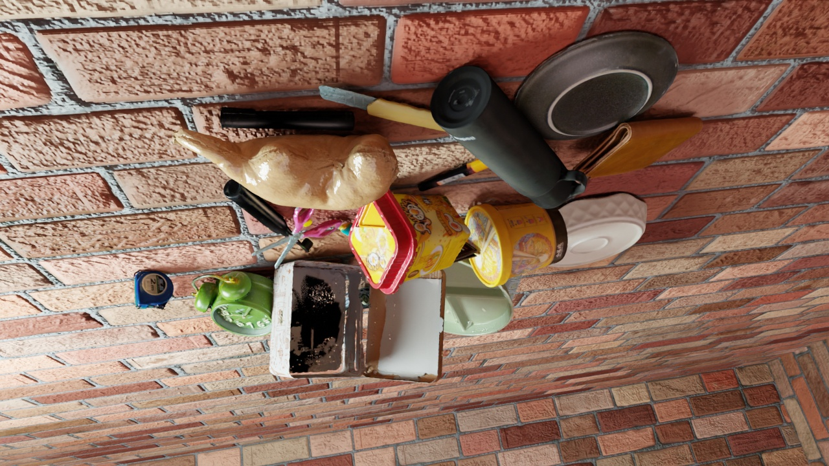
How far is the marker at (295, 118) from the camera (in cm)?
59.5
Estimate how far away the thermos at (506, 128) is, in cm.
65.5
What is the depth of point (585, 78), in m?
0.635
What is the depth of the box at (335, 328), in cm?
91.9
